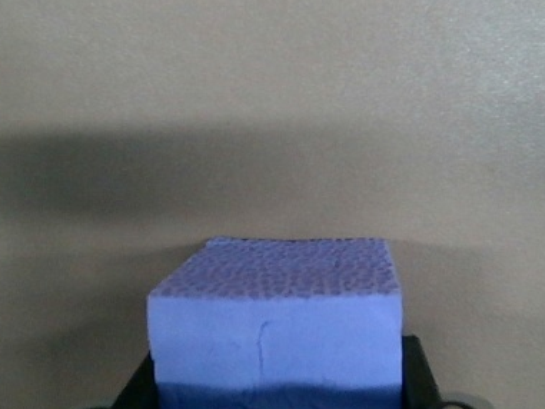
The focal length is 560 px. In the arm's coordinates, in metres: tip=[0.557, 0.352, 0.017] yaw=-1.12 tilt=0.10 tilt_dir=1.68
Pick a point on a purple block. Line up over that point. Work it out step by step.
Purple block: pixel (275, 333)
Where the gripper would land: (288, 358)
Gap right in the picture ≈ 0.002 m
Gap up in the picture ≈ 0.021 m
Picture right, in the arm's axes = (cos(yaw), sin(yaw)) = (cos(-1.12), sin(-1.12)) = (0.436, -0.900)
Picture up, in the arm's axes = (-sin(yaw), cos(yaw)) = (0.900, 0.436)
Move = gap right · picture right + gap up · picture up = 0.002 · (0.436, -0.900) + 0.021 · (0.900, 0.436) = (0.020, 0.007) m
New position = tip + move = (0.557, 0.352) + (0.020, 0.007) = (0.577, 0.359) m
Distance to move = √(0.020² + 0.007²) = 0.021 m
Lined up already (within 0.02 m)? 0.021 ≥ 0.02, so no
